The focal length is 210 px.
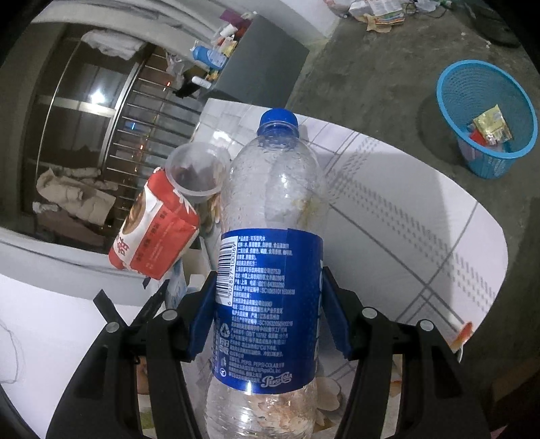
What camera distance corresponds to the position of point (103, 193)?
154.0cm

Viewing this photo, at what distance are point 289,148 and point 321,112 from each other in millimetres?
857

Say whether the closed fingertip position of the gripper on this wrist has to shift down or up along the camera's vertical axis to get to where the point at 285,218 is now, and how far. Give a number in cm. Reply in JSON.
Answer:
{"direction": "up", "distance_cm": 3.9}

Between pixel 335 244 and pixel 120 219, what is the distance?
273.9cm

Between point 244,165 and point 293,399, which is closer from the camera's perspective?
point 293,399

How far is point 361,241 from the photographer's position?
4.46 inches

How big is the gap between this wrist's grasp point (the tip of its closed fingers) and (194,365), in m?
0.248

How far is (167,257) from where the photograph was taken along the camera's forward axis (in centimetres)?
24.9

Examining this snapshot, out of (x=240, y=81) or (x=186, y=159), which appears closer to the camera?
(x=186, y=159)

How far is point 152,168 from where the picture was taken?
7.022ft

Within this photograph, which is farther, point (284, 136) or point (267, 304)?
point (284, 136)

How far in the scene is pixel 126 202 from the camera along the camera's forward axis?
6.900 feet

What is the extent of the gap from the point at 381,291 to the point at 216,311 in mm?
87

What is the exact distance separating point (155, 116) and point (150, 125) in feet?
0.378

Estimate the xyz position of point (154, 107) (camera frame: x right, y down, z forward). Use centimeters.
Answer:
(-124.7, -128.3, 178.8)

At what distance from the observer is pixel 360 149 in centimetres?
12.5

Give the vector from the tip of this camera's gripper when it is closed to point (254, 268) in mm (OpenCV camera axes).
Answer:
(-7, -17, -41)

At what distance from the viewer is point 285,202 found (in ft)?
0.320

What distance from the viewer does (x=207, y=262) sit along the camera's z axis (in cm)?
25.6

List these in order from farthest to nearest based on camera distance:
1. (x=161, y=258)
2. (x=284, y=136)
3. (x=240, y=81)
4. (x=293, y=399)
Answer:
(x=240, y=81)
(x=161, y=258)
(x=284, y=136)
(x=293, y=399)

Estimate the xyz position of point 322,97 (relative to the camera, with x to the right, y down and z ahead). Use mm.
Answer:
(256, -587, 816)

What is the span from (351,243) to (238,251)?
68 millimetres

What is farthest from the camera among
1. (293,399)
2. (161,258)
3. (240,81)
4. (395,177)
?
(240,81)

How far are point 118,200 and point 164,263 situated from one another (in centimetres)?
244.7

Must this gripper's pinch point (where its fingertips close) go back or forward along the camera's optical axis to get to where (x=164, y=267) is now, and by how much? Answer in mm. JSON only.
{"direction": "forward", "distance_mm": 125}

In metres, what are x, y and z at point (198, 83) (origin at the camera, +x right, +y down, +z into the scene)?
(-0.343, -0.699, 0.829)
